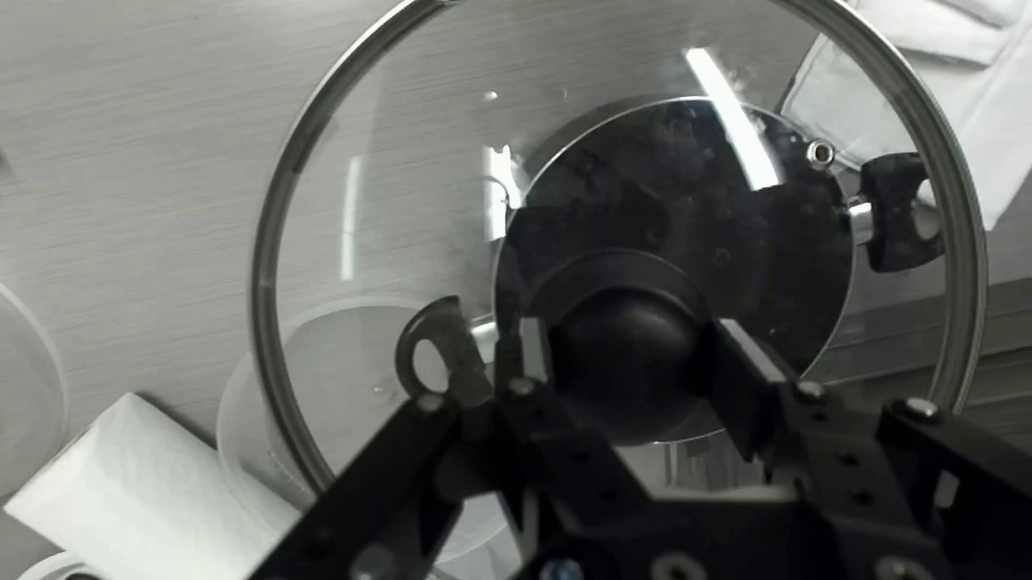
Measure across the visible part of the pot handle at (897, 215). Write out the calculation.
Actual size: about 7.9 cm
Opposite edges: (884, 156), (909, 268)
Size in pixels = sqrt((909 - 884)^2 + (268 - 156)^2) = 115 px
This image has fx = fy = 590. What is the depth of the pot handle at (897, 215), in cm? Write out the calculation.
Depth = focal length * actual size / size in pixels = 590 * 7.9 / 115 = 40.5 cm
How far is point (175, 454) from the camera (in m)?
0.475
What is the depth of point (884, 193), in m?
0.380
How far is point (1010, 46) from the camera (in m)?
0.442
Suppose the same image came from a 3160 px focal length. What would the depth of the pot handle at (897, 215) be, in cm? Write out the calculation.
Depth = focal length * actual size / size in pixels = 3160 * 7.9 / 115 = 217.1 cm
